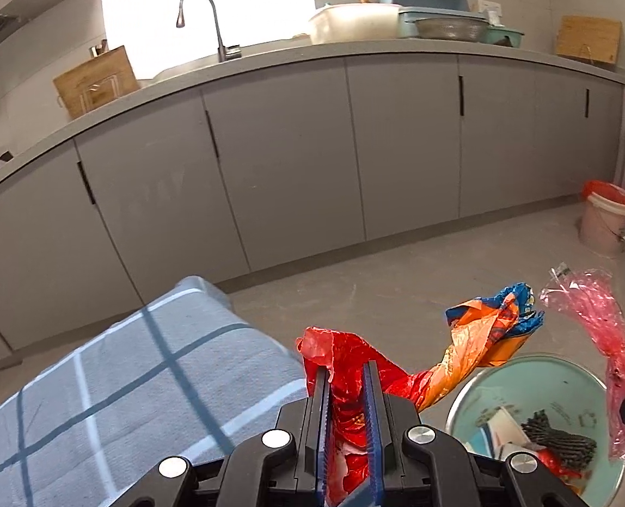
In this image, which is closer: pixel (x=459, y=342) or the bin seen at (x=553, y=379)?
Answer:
pixel (x=459, y=342)
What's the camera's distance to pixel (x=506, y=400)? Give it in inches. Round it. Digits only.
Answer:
14
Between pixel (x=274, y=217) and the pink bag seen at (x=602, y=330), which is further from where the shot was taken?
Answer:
pixel (x=274, y=217)
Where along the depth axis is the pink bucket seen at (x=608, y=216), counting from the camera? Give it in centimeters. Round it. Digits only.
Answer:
91
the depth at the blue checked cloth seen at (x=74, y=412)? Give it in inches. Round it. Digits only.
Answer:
10
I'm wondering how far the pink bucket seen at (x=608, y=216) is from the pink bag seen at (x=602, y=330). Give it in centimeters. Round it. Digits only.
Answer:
125
